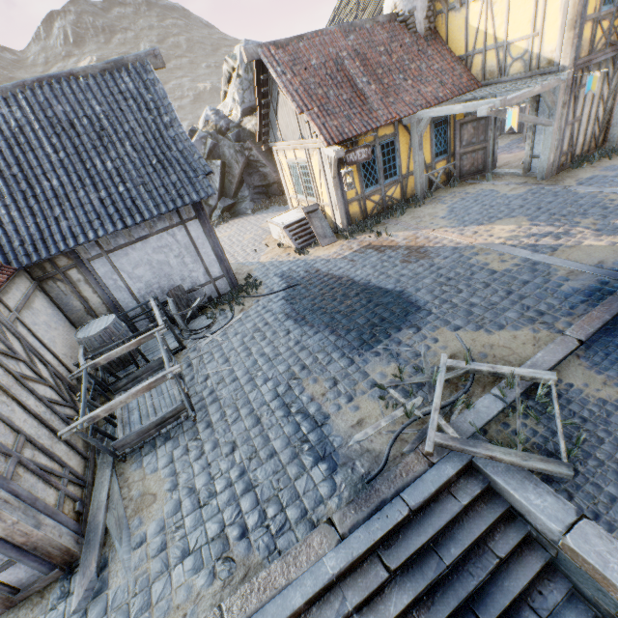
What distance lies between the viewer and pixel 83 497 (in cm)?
478

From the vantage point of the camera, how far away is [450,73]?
10672 millimetres

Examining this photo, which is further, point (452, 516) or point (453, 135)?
point (453, 135)

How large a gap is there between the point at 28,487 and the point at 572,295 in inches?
355

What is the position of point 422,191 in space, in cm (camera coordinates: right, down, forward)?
(422, -437, 1150)

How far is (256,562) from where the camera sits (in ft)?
11.9

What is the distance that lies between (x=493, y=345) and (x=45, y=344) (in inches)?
326

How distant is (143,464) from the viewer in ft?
17.0

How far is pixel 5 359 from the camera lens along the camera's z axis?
15.5ft

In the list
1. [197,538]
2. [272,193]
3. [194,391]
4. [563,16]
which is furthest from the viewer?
[272,193]

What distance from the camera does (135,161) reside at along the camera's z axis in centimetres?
708

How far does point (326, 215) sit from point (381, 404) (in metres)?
8.08

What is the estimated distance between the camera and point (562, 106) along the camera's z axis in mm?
9227

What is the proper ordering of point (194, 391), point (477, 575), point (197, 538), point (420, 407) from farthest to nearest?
1. point (194, 391)
2. point (420, 407)
3. point (197, 538)
4. point (477, 575)

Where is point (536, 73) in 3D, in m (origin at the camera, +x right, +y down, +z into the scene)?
(6.86, -7.09, 9.32)

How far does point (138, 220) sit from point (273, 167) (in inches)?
452

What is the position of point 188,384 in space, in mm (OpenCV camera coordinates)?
(-2543, 1603, 6535)

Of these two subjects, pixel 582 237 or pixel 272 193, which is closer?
pixel 582 237

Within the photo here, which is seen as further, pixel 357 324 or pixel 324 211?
pixel 324 211

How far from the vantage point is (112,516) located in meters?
4.52

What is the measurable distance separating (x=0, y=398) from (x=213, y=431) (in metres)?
2.96

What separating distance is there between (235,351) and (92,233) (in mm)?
3907

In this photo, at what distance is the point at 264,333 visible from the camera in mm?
7332
